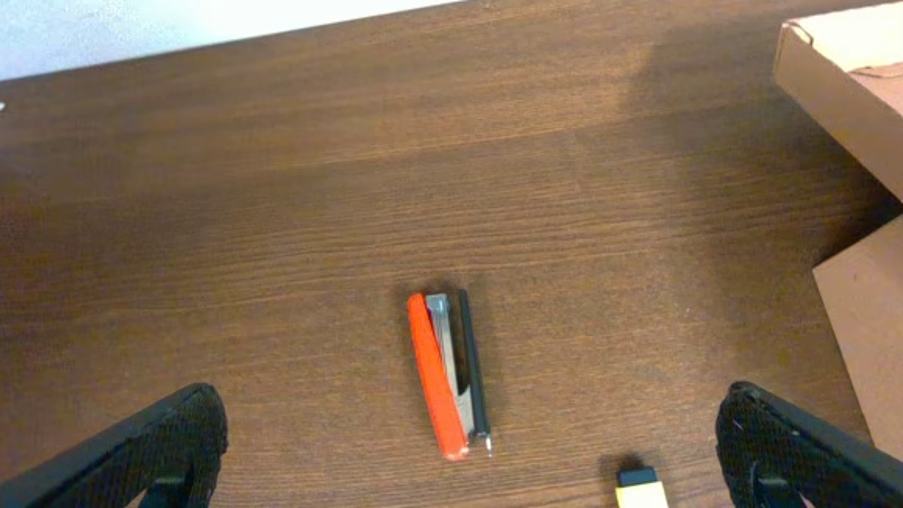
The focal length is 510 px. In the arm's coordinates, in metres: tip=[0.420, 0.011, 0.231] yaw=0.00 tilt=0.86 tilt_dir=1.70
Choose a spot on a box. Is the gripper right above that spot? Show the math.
Box: pixel (875, 63)
Spot straight below the gripper: (525, 430)
Offset right in the image ≈ 0.239 m
Offset up in the image ≈ 0.227 m
Image right, in the arm's axes = (cos(yaw), sin(yaw)) = (cos(0.00), sin(0.00)) = (1.000, 0.000)
Image up, in the arm's axes = (-sin(yaw), cos(yaw)) = (0.000, 1.000)
Move = offset right × image right + offset up × image up = 0.239 × (1.000, 0.000) + 0.227 × (0.000, 1.000) = (0.239, 0.227) m
Goal = tip + move = (0.420, 0.011) + (0.239, 0.227) = (0.659, 0.238) m
Distance to move = √(0.239² + 0.227²) = 0.330 m
Lined up (within 0.02 m)? 0.330 ≥ 0.02, so no
